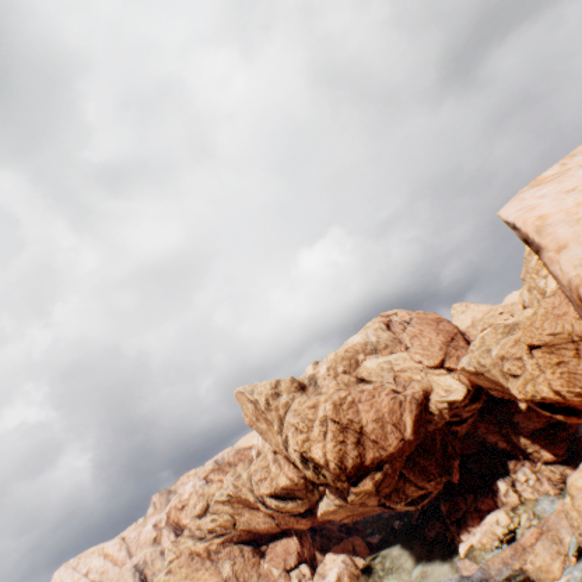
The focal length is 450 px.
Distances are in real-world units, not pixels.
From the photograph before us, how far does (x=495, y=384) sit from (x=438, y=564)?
34.8 metres

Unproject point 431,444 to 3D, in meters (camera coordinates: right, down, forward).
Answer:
(24.46, 26.43, 86.56)

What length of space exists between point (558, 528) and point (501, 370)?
83.6 feet

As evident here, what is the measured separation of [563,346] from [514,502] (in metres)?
41.9

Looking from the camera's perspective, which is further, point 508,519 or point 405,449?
point 508,519

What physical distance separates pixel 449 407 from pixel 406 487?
1592 cm

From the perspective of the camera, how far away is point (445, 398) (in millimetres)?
85171

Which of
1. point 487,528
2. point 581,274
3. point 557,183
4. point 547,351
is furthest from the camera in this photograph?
point 487,528

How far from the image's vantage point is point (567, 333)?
60.1 meters

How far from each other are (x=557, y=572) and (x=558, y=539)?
9864 mm

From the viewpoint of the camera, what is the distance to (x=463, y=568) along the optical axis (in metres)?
81.7

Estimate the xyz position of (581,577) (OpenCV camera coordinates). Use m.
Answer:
(32.54, 31.87, 58.93)

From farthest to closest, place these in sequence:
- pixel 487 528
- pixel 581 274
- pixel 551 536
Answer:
pixel 487 528 → pixel 551 536 → pixel 581 274

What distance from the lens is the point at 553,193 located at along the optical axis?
11.8 metres

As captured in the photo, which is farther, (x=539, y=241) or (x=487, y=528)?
(x=487, y=528)

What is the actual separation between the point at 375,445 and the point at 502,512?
27.9m

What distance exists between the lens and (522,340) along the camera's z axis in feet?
208

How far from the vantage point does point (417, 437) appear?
3166 inches

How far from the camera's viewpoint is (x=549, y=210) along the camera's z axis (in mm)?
10834

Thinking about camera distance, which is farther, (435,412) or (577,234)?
(435,412)

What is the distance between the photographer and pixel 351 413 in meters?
78.7

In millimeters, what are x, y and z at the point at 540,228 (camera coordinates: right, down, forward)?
(5459, -1473, 10455)

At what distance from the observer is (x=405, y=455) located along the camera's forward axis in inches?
3112
